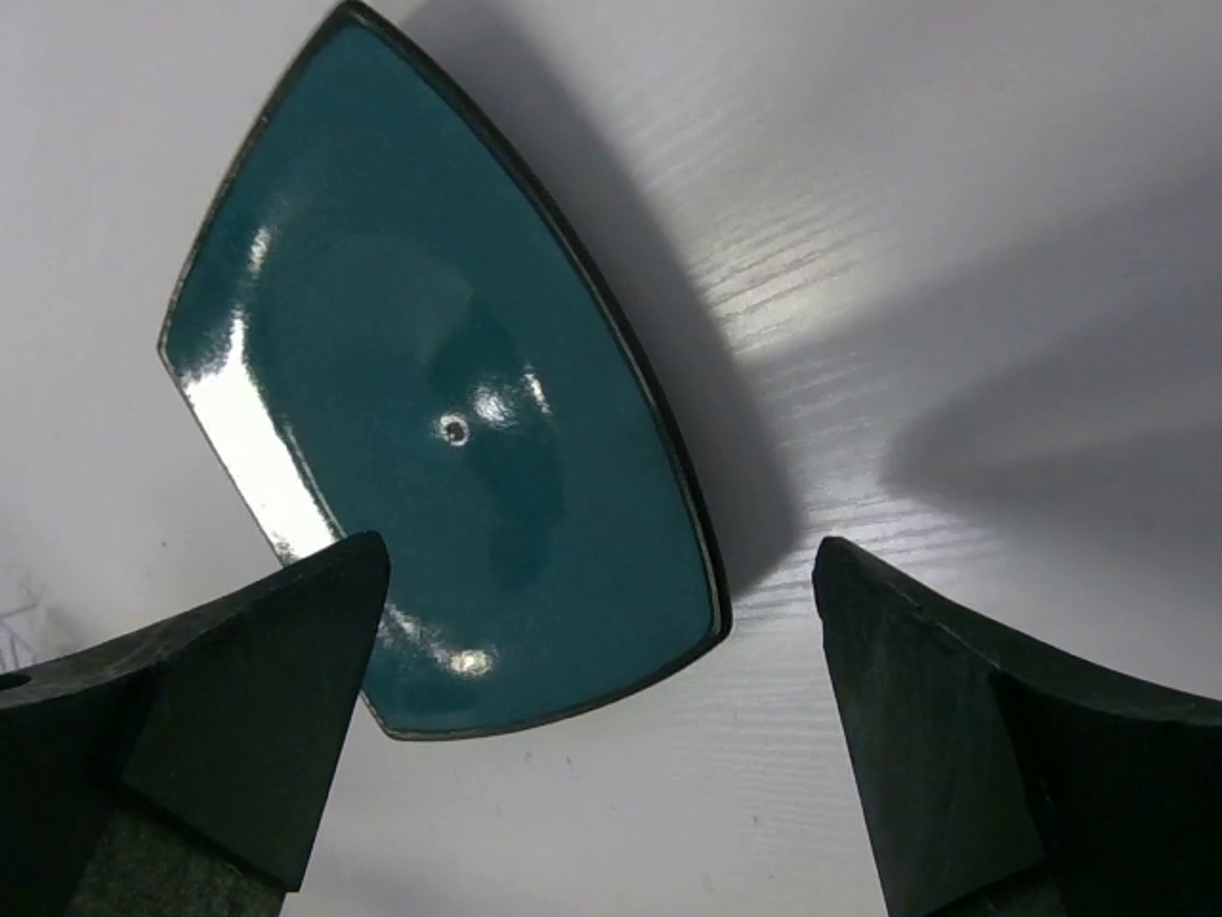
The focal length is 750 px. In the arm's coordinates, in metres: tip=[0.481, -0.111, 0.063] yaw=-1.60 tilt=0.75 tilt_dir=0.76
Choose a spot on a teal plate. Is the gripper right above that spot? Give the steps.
Teal plate: at (598, 574)
Going straight down, the gripper lands at: (656, 509)
Gap right in the picture ≈ -0.016 m
Gap up in the picture ≈ -0.021 m
Picture right, in the arm's axes = (cos(yaw), sin(yaw)) = (cos(-1.60), sin(-1.60)) = (-0.029, -1.000)
Picture up, in the arm's axes = (-sin(yaw), cos(yaw)) = (1.000, -0.029)
Move = gap right × picture right + gap up × picture up = -0.016 × (-0.029, -1.000) + (-0.021) × (1.000, -0.029) = (-0.021, 0.017) m
Goal = tip + move = (0.481, -0.111) + (-0.021, 0.017) = (0.460, -0.094) m
Length of the move = √((-0.021)² + 0.017²) = 0.027 m
Lined up (within 0.02 m)? 0.027 ≥ 0.02, so no
